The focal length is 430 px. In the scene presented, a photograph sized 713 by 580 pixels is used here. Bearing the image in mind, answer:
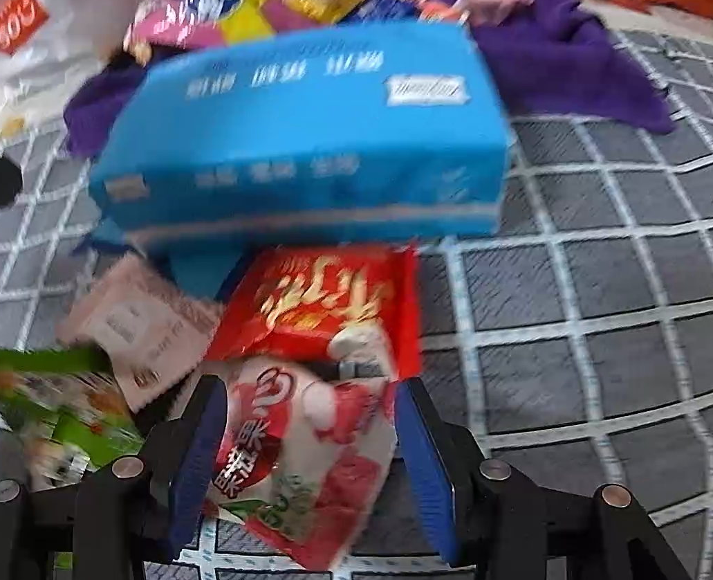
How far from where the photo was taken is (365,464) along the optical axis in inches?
4.42

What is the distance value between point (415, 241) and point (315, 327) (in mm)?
61

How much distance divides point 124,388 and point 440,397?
110mm

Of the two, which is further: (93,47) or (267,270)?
(93,47)

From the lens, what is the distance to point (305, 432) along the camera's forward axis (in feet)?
0.372

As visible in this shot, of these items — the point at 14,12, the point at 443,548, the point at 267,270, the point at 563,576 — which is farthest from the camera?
the point at 14,12

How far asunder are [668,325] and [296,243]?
155 millimetres

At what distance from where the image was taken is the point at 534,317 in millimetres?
145

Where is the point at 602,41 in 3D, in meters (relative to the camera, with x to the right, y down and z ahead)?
(0.137, -0.130, 0.173)

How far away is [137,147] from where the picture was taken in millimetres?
137

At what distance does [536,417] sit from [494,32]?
0.238 m

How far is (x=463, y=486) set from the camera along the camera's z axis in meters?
0.075

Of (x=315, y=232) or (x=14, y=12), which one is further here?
(x=14, y=12)

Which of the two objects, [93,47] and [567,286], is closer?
[567,286]

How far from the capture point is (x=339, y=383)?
4.87 inches

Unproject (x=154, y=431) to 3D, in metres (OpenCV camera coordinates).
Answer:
(-0.045, 0.033, 0.085)

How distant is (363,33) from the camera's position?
0.151 meters

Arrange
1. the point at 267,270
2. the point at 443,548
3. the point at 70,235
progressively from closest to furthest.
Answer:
the point at 443,548 < the point at 267,270 < the point at 70,235

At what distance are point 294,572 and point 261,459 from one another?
0.124 ft

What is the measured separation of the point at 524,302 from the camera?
0.488ft

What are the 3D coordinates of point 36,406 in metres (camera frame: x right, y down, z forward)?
(-0.092, 0.035, 0.095)

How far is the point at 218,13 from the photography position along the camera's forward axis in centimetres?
20.3

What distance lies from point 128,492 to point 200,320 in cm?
9.1
